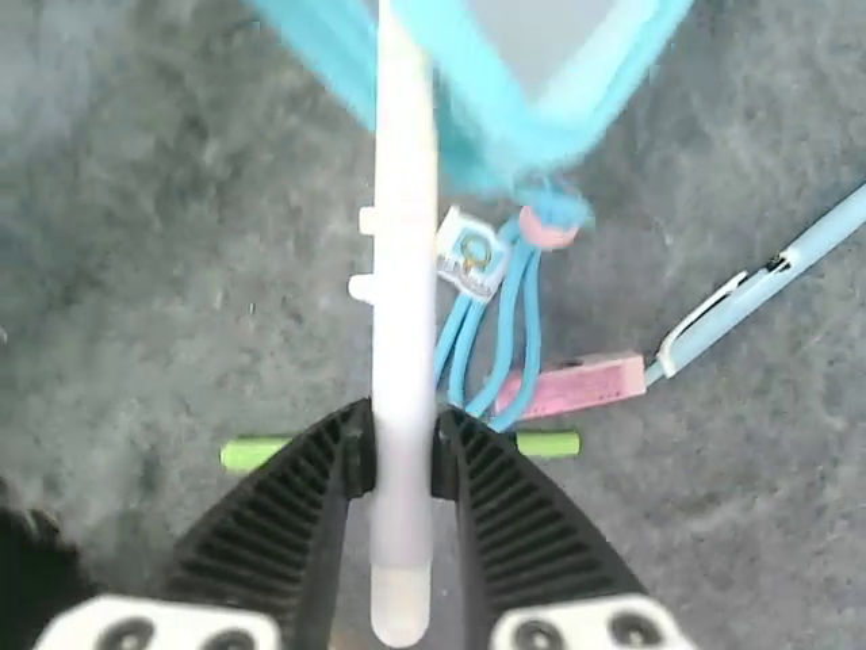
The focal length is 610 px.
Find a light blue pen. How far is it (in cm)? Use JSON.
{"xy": [747, 290], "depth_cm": 24.0}
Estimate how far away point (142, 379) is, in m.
0.236
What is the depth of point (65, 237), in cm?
22.3
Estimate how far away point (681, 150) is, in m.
0.228
